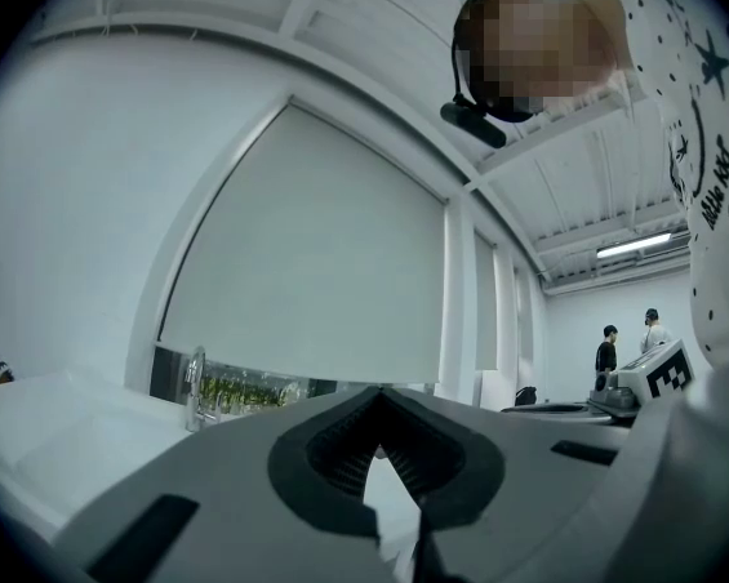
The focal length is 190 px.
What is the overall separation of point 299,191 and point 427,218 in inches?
39.21

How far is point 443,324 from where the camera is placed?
4.362ft

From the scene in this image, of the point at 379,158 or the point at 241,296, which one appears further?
the point at 379,158

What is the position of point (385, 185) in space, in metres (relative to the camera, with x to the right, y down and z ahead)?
(0.137, -0.752, 1.268)

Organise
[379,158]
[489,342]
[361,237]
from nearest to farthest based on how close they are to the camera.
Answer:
[361,237]
[379,158]
[489,342]

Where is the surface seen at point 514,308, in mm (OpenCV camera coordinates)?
(1607, 190, 1761)

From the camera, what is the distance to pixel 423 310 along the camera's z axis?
124.6 centimetres

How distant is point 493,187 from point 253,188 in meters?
2.22

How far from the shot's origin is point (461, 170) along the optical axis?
1557 millimetres

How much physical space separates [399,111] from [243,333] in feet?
5.49

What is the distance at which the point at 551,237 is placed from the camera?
208.9 cm

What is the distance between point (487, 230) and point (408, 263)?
1400 mm

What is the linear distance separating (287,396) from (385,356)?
0.60 metres

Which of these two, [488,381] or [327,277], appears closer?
[327,277]

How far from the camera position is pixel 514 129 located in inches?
42.66

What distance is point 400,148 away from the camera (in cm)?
129.1

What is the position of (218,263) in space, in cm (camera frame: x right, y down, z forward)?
(-59.1, -11.1, 69.4)

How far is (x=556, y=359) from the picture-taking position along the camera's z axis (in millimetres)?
2469

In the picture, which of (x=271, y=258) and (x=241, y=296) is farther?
(x=271, y=258)

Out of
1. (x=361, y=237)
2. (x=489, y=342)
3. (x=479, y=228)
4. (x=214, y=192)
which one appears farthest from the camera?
(x=479, y=228)

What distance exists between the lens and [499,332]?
1.81 metres

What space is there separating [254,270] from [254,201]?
329mm

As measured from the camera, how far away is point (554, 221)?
1.83 meters
